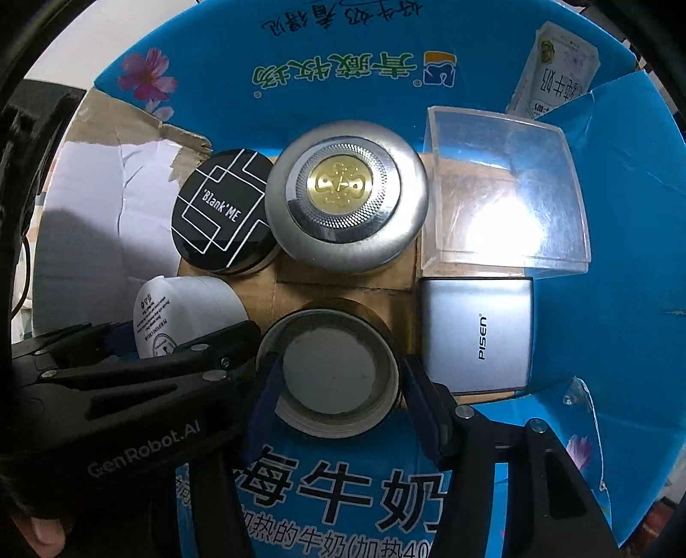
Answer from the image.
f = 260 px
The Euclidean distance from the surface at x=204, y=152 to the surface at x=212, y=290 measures 9.2 cm.
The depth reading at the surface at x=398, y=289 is 13.5 cm.
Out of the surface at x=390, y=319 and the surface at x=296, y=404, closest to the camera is the surface at x=296, y=404.
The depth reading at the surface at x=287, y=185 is 8.6 cm.
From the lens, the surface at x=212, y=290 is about 12.7 cm away.
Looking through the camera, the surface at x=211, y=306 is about 12.0 cm away.
